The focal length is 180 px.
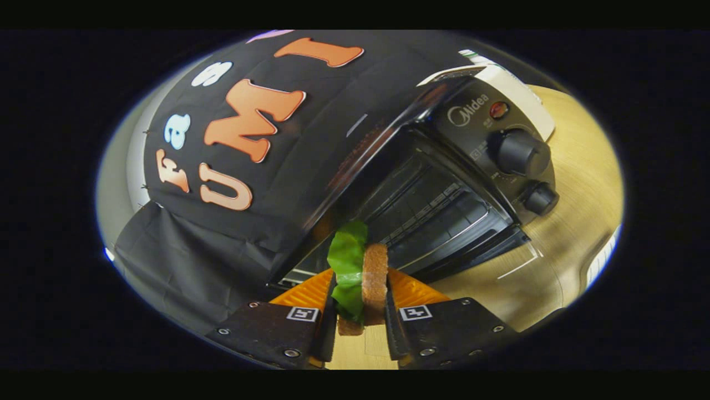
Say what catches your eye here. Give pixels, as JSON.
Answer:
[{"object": "light wooden tabletop", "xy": [577, 222]}, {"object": "small red indicator light", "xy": [498, 109]}, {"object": "metal wire rack", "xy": [438, 216]}, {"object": "black toaster oven", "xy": [444, 183]}]

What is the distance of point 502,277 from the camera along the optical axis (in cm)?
13.4

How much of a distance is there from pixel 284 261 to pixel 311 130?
46.0cm

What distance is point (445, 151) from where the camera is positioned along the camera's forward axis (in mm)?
95

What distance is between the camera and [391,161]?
10.4 cm

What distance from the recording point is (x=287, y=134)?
49.6 cm

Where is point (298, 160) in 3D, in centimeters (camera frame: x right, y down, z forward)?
(-20.9, -18.0, 57.3)

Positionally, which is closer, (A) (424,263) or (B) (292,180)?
(A) (424,263)

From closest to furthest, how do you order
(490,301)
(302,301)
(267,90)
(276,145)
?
(302,301) < (490,301) < (267,90) < (276,145)

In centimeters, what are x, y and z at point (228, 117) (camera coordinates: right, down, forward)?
(-42.8, -33.6, 40.3)

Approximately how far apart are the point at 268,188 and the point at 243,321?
681 millimetres

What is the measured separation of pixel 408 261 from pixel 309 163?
1.627 feet

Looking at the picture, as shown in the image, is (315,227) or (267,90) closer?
(315,227)

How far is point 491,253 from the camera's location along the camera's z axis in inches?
6.18

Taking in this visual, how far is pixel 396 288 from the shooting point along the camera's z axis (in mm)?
103

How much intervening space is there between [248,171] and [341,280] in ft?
2.13

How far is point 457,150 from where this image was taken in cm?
9.4

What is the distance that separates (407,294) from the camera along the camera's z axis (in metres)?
0.10
